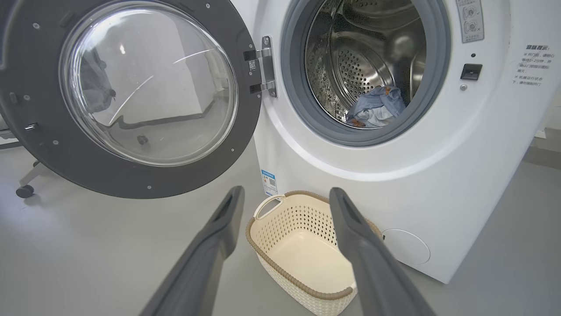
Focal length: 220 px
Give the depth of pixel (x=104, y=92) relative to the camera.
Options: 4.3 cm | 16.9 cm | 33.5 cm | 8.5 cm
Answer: 33.5 cm
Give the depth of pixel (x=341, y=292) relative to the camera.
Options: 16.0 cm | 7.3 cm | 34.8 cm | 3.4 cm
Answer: 34.8 cm
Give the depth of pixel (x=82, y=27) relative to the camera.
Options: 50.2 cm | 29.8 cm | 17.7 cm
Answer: 29.8 cm
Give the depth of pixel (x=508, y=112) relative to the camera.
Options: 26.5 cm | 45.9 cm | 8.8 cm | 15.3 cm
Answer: 26.5 cm
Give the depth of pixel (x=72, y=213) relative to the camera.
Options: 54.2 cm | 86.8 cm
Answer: 86.8 cm
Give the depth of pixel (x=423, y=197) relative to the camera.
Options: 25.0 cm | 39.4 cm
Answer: 39.4 cm
